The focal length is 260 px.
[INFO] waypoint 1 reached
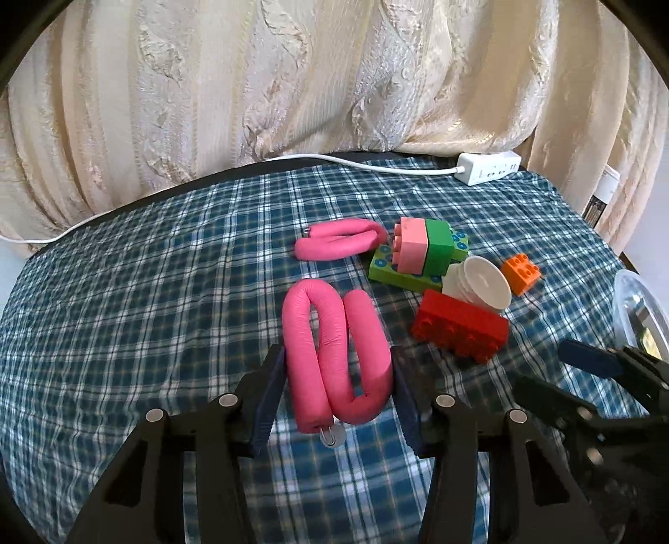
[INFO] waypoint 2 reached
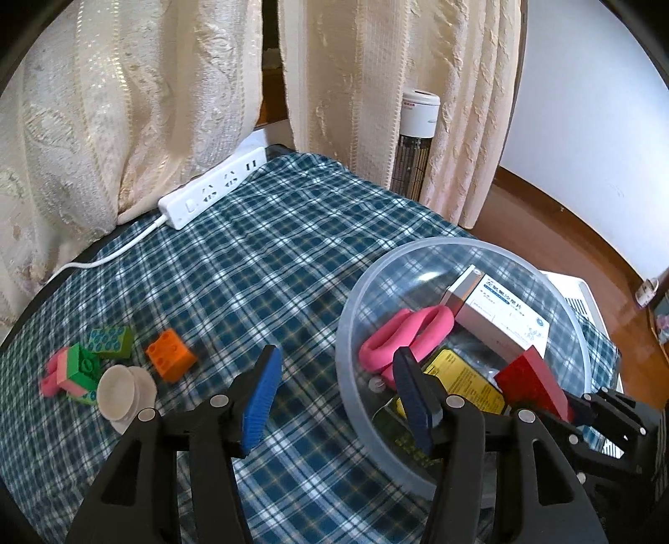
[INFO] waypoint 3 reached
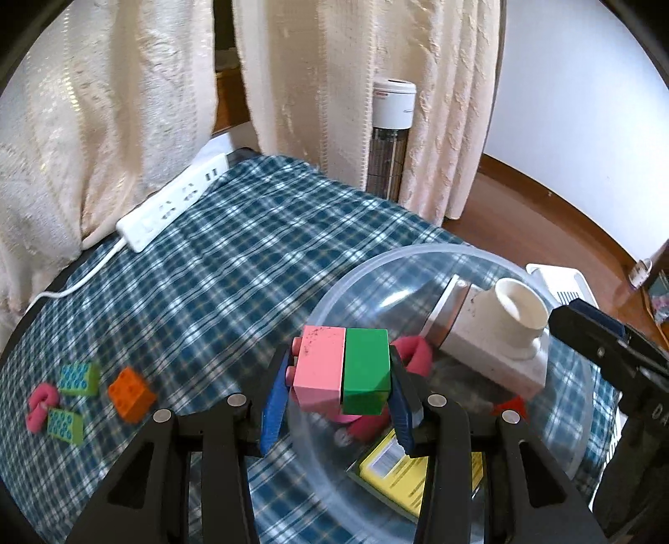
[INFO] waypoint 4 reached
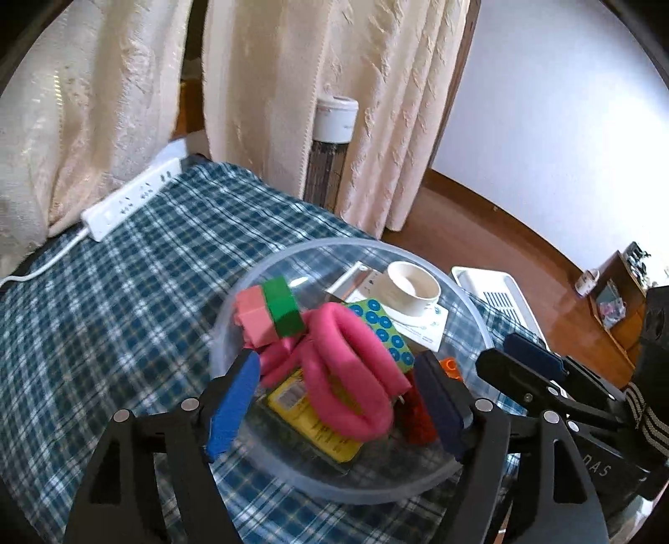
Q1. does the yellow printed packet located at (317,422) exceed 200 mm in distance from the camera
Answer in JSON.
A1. {"value": false}

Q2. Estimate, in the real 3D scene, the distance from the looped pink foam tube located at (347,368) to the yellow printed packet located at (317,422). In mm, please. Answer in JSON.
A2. {"value_mm": 38}

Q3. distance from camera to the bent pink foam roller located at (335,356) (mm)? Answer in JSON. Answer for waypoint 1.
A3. {"value_mm": 107}

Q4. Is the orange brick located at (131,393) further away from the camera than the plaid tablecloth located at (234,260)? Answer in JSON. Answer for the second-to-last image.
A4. {"value": false}

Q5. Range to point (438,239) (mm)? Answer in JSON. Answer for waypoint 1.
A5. {"value_mm": 173}

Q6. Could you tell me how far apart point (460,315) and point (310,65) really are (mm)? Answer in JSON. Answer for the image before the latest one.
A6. {"value_mm": 423}

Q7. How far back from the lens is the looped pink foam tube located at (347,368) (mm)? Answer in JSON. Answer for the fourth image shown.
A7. {"value_mm": 132}

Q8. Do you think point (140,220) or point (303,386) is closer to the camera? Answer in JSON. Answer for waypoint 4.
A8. {"value": "point (303,386)"}

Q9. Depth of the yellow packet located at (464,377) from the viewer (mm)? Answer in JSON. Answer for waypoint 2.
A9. {"value_mm": 139}

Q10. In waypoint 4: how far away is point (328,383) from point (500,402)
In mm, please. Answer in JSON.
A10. {"value_mm": 175}

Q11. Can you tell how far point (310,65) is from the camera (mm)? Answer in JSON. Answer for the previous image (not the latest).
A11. {"value_mm": 307}

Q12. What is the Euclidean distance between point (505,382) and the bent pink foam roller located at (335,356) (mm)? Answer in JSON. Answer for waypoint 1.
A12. {"value_mm": 134}

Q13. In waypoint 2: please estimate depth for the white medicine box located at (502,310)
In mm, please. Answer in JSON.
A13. {"value_mm": 176}

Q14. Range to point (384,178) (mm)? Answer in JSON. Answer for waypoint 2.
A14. {"value_mm": 499}

